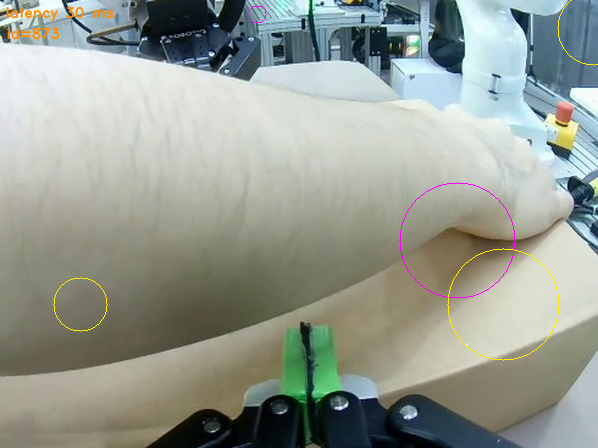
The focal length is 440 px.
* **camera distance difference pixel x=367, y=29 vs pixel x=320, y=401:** 193 centimeters.
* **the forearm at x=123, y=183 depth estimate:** 9 centimeters.
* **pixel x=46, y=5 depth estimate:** 265 centimeters.
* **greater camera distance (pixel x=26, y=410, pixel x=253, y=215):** Pixel x=26, y=410.
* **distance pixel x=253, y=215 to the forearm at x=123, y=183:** 3 centimeters.
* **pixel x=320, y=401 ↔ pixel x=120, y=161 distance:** 8 centimeters.
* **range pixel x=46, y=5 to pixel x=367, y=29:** 239 centimeters.
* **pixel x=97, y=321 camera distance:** 9 centimeters.
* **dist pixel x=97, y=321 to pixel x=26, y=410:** 9 centimeters.
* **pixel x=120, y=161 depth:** 9 centimeters.
